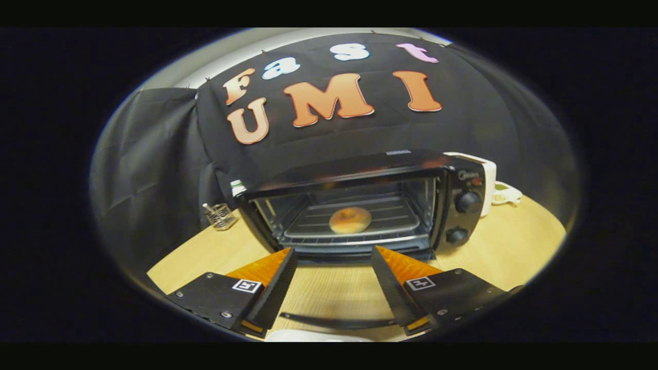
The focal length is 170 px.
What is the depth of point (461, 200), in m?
0.160
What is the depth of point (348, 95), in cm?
66.2
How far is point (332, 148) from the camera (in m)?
0.803
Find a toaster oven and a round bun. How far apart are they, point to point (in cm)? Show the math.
Toaster oven: at (291, 203), depth ≈ 34.3 cm
Round bun: at (350, 219), depth ≈ 27.0 cm
Gap in the image plane ≈ 11.9 cm
Depth gap = 34.3 − 27.0 = 7.3 cm
Total distance = √(gap in the image plane² + depth gap²) = √(11.9² + 7.3²) = 14.0 cm
